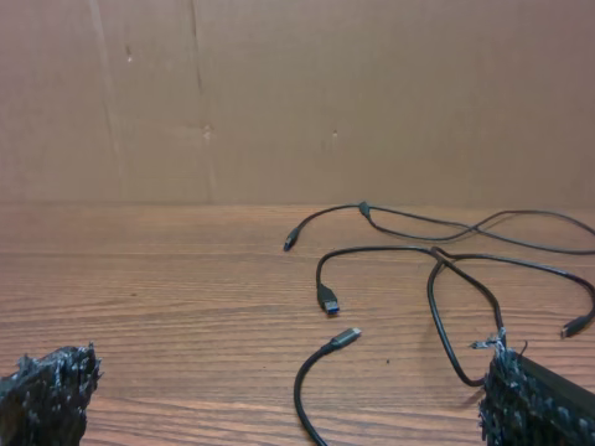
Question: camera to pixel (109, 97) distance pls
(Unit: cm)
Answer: 58.9

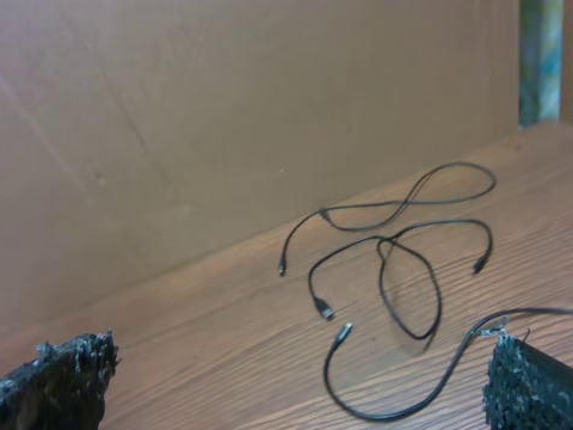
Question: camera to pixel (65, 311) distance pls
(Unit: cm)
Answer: 81.9

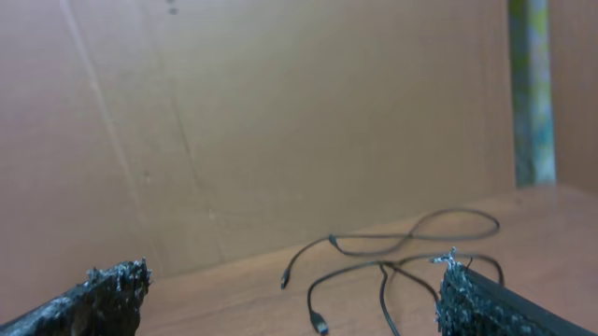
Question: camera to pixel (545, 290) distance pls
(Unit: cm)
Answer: 38.2

